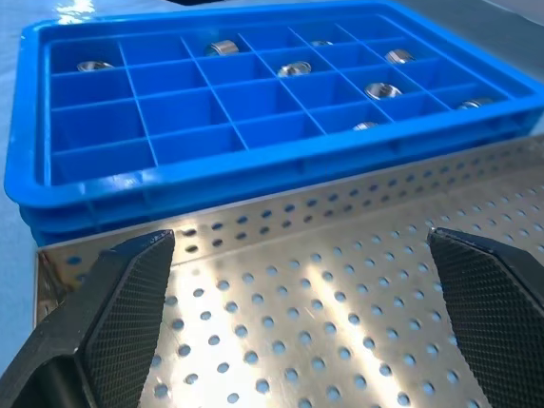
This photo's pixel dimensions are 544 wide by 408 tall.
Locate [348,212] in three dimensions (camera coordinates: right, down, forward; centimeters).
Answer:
(5.2, 0.6, 26.1)

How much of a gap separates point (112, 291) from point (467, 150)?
270 mm

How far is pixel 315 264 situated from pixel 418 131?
0.11 meters

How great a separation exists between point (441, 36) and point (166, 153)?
294 mm

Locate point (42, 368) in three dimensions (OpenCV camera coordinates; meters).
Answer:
(-0.034, 0.024, 0.054)

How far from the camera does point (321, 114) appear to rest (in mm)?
293

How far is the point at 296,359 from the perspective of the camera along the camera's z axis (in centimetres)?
19.5

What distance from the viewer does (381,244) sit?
0.830 ft

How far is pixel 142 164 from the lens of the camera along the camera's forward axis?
250 millimetres

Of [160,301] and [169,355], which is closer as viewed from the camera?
[160,301]

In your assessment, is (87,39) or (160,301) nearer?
(160,301)

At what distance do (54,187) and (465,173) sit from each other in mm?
277

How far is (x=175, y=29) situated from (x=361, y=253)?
0.878 ft

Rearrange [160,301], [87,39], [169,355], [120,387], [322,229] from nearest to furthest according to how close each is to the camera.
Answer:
[120,387] → [160,301] → [169,355] → [322,229] → [87,39]

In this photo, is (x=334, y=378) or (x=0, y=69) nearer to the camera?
(x=334, y=378)

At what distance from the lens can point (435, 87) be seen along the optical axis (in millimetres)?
376

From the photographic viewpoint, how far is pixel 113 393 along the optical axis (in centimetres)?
6.5

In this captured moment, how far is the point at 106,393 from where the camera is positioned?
6.3 centimetres

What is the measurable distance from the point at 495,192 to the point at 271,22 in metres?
0.27

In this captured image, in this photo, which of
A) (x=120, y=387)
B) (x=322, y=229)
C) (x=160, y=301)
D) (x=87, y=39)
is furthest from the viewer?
(x=87, y=39)

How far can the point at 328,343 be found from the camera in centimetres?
20.3

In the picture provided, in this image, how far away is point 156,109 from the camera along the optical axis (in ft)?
0.92

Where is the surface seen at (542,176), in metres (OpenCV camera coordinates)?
(0.229, -0.023, 0.322)
